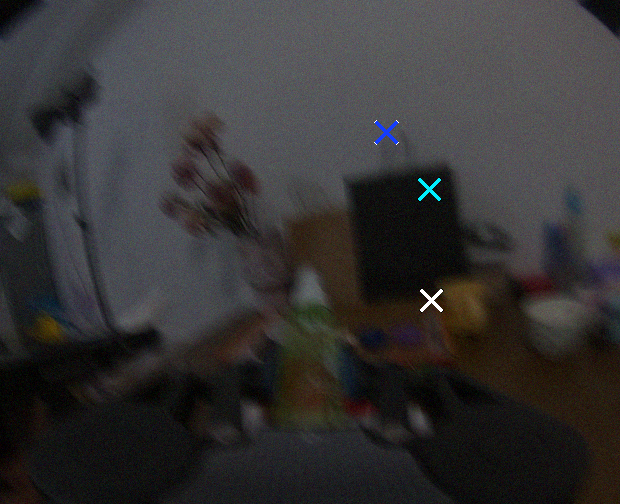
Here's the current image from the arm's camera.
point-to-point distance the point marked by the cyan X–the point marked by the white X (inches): 9.4
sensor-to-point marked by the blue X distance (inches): 25.8
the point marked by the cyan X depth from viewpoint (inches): 22.1
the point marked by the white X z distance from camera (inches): 20.0
